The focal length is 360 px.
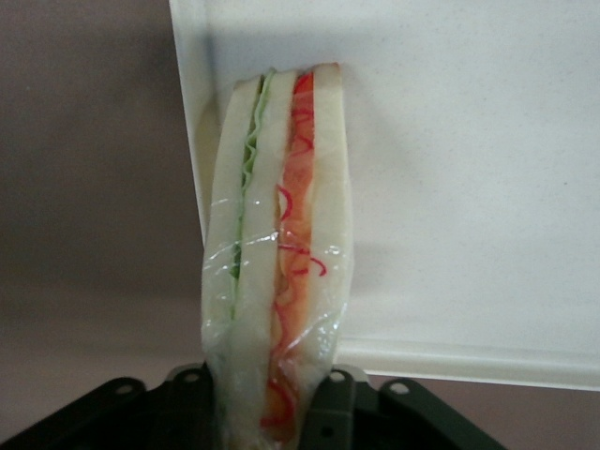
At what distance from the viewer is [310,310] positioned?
0.111 metres

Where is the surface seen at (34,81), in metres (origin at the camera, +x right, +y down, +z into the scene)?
(-0.125, -0.070, 0.169)

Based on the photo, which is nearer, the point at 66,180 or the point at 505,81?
the point at 505,81

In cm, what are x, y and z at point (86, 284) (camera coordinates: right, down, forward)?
(-13.8, 3.5, 23.2)

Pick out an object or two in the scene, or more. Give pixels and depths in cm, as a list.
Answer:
- sandwich [276,252]: 11.7 cm

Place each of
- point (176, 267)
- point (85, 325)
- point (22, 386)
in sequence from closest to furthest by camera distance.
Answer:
point (176, 267) < point (85, 325) < point (22, 386)

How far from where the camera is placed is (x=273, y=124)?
0.447ft

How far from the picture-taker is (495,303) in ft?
0.693

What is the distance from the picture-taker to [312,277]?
0.114 metres

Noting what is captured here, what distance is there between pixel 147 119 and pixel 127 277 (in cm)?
10.3

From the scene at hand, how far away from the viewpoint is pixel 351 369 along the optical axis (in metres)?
0.120

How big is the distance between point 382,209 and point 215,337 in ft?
0.357

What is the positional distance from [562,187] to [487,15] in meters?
0.088

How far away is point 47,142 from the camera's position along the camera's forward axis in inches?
7.25

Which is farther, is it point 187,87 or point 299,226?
point 187,87

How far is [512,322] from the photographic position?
0.217 meters

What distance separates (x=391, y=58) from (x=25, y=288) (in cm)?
26.0

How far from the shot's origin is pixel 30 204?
0.669ft
